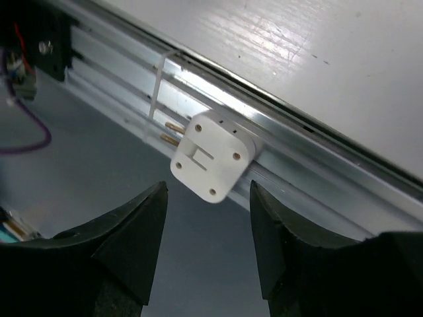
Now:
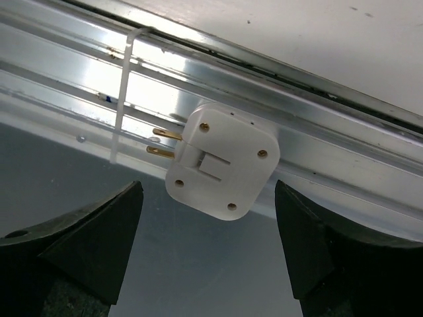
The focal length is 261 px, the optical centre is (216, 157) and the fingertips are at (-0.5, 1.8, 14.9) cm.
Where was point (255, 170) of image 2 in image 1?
[231, 167]
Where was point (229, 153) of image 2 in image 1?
[213, 151]
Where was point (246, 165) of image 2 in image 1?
[225, 162]
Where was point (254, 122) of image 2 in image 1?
[237, 130]
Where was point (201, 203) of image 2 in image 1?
[192, 184]
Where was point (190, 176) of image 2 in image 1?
[186, 162]
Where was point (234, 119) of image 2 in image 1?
[219, 126]
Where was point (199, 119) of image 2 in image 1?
[196, 121]
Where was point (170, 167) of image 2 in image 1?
[175, 152]
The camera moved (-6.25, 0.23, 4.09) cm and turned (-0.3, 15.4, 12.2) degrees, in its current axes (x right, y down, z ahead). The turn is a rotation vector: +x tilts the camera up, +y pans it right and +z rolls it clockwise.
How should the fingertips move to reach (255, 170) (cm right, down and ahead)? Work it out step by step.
Same point in image 1: (231, 167)
Lens distortion: small
Without the rotation = (231, 167) rotated by (0.3, -15.4, -12.2) degrees = (162, 170)
Shift in x = 162 - 255 = -93 px
Pixels from centre = 162 - 216 = -54 px
Depth = (focal length * move right - pixels from centre * move ahead) / shift = (261 * (-6.25) - (-54) * 4.09) / (-93) = (-1631.25 - (-220.86)) / (-93) = -1410.39 / (-93) = 15.2 cm
Right of the camera = (x - centre x) * depth / focal length = (255 - 216) * 15.2 / 261 = 2.3 cm
Down from the camera = (y - centre y) * depth / focal length = (170 - 157) * 15.2 / 261 = 0.8 cm
From the fingertips = (right, down, depth) - fingertips = (2.3, 0.8, 15.2) - (-0.5, 1.8, 14.9) = (2.8, -1.0, 0.3) cm
Between the fingers? maybe
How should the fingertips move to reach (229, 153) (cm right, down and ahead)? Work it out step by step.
Same point in image 1: (213, 151)
Lens distortion: small
Without the rotation = (213, 151) rotated by (0.3, -15.4, -12.2) degrees = (140, 158)
Shift in x = 140 - 229 = -89 px
Pixels from centre = 140 - 216 = -76 px
Depth = (focal length * move right - pixels from centre * move ahead) / shift = (261 * (-6.25) - (-76) * 4.09) / (-89) = (-1631.25 - (-310.84)) / (-89) = -1320.41 / (-89) = 14.8 cm
Right of the camera = (x - centre x) * depth / focal length = (229 - 216) * 14.8 / 261 = 0.7 cm
Down from the camera = (y - centre y) * depth / focal length = (153 - 157) * 14.8 / 261 = -0.2 cm
From the fingertips = (right, down, depth) - fingertips = (0.7, -0.2, 14.8) - (-0.5, 1.8, 14.9) = (1.2, -2.0, -0.1) cm
Between the fingers? no
